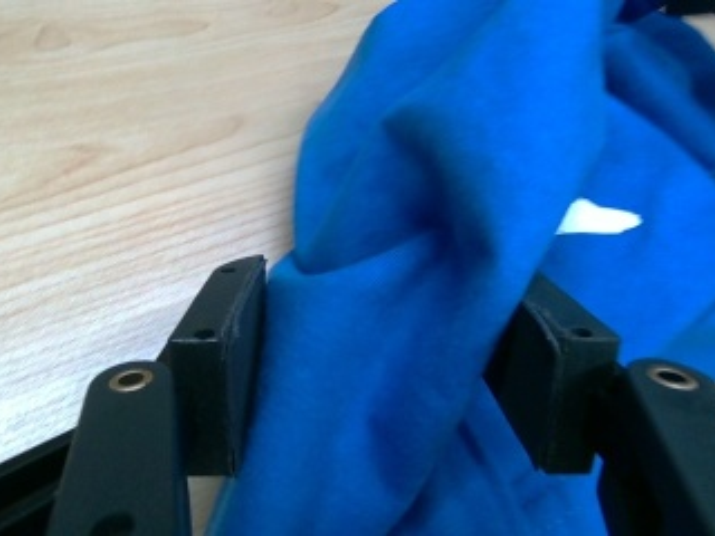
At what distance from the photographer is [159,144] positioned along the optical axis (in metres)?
0.150

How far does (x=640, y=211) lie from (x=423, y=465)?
0.131 metres

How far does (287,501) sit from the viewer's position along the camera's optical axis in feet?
0.255

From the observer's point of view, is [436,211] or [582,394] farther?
[436,211]

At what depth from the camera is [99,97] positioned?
15.4 centimetres

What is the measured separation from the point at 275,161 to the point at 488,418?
4.11 inches

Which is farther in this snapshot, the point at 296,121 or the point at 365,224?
the point at 296,121

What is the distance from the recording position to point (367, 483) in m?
0.082

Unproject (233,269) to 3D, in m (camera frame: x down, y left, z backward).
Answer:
(0.000, 0.025, -0.095)

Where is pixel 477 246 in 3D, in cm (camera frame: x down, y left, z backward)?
(-0.4, -2.0, -8.5)

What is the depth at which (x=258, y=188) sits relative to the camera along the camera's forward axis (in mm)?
151

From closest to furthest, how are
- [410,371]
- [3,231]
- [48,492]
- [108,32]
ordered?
[48,492] → [410,371] → [3,231] → [108,32]

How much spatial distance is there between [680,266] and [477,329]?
0.109 metres

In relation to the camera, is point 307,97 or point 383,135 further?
point 307,97

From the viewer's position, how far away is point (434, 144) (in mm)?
90

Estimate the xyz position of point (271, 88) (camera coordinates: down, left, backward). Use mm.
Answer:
(-68, 33, -181)

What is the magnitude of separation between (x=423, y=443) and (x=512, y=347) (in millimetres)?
22

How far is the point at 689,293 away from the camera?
0.491 feet

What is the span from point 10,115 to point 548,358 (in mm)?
161

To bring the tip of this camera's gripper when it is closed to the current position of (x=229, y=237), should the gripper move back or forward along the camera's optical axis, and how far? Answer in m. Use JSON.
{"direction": "forward", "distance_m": 0.023}

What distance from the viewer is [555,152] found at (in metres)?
0.086

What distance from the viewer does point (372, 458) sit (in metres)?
0.084

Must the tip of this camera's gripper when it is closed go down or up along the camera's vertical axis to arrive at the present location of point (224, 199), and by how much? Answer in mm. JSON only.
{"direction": "up", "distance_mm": 28}

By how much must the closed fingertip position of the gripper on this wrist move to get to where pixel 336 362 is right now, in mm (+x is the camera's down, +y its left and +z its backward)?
(10, 6, 26)

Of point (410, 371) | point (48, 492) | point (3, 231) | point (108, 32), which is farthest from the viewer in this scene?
point (108, 32)

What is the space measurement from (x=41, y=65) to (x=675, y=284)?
0.700ft

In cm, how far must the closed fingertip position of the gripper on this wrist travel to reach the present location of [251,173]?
6.6
